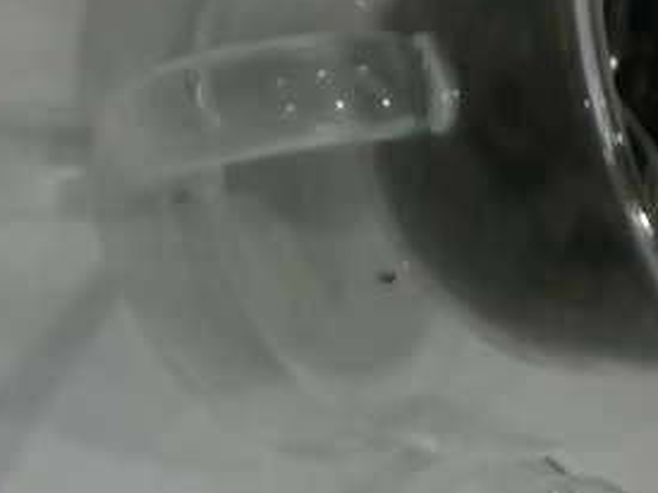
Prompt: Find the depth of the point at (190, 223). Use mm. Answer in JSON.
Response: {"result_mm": 230}

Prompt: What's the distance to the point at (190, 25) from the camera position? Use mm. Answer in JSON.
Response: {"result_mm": 238}

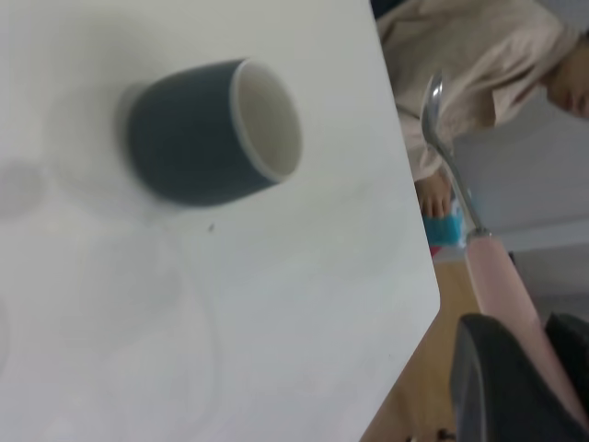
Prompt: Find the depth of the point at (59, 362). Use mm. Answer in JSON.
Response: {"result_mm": 298}

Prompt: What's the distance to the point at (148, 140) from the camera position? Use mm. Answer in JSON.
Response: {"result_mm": 351}

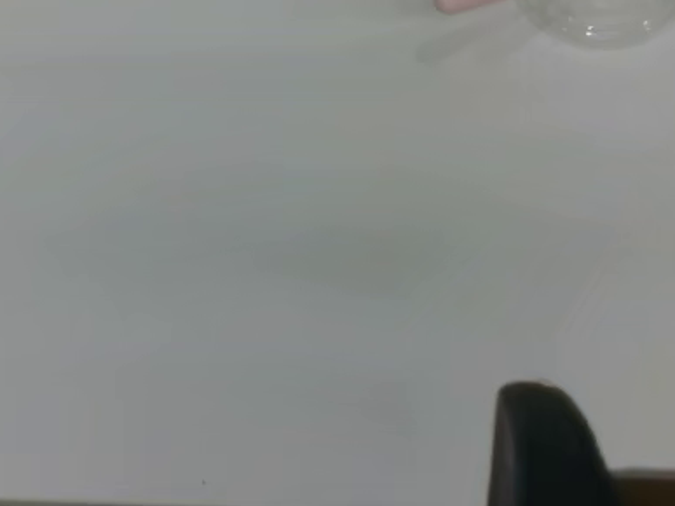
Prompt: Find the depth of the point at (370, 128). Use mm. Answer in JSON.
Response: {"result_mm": 522}

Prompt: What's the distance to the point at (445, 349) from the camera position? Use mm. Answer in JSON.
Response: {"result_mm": 478}

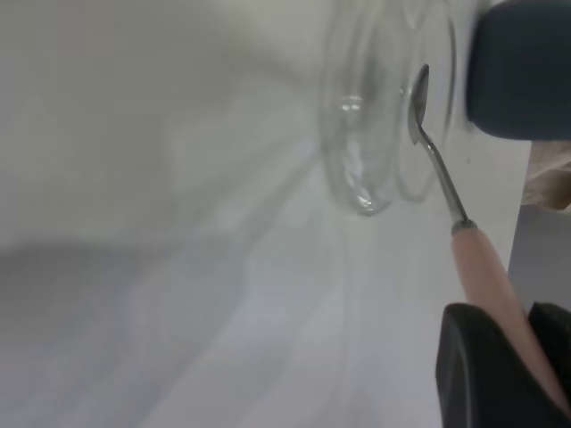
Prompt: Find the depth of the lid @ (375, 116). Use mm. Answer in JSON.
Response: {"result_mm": 224}

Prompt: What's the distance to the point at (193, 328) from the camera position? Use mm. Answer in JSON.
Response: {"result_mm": 141}

